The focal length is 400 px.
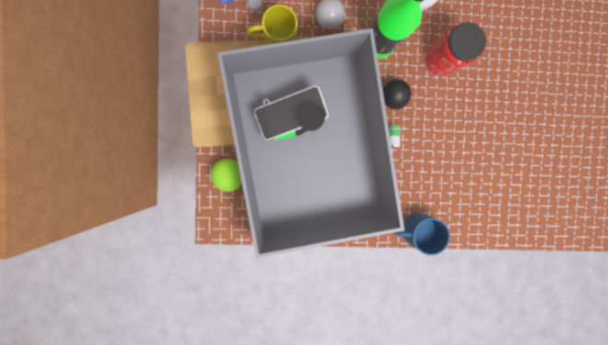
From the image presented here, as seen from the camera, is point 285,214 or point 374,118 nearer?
point 374,118

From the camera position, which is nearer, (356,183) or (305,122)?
(305,122)

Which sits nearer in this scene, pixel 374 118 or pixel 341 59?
pixel 374 118

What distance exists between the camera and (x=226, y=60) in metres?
0.81

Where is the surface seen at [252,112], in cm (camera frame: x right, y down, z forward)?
(-11.8, -13.9, 93.9)

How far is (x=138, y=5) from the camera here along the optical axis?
1489 mm

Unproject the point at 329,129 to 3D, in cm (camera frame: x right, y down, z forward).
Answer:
(6.2, -10.1, 94.8)

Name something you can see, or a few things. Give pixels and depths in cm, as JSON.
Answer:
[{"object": "mug", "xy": [425, 234], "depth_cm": 96.6}, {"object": "cylinder", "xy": [255, 3], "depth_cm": 90.9}, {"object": "ball", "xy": [396, 94], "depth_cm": 88.7}, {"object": "phone", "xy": [286, 112], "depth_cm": 87.6}]

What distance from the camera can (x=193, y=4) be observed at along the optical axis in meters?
1.72

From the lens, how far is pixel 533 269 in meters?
1.82

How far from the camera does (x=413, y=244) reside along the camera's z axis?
895mm

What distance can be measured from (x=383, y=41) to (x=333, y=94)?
0.17m

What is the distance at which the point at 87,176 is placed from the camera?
113.0 centimetres

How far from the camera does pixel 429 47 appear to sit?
0.94 m

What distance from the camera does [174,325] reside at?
176.2cm

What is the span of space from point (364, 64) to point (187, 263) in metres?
1.26

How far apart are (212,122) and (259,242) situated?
1.012ft

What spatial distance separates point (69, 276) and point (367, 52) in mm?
1612
